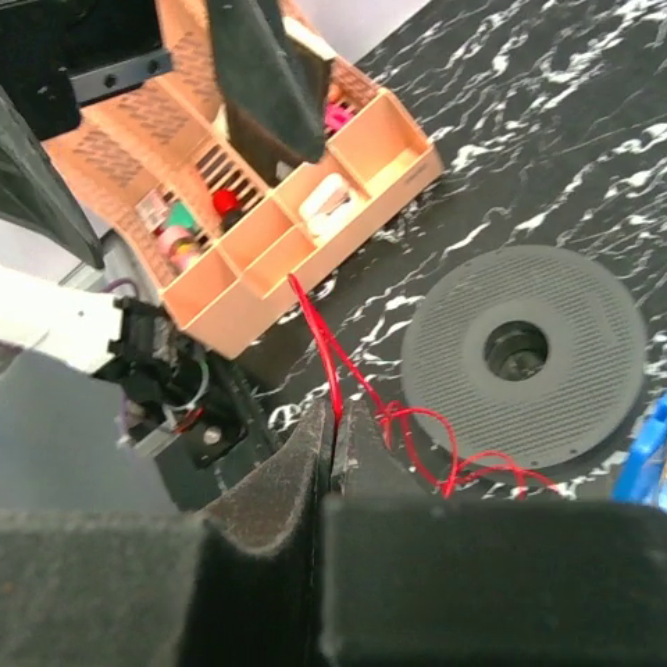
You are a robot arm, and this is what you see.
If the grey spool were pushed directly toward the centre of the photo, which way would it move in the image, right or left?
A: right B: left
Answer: B
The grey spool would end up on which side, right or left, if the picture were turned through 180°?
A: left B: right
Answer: A
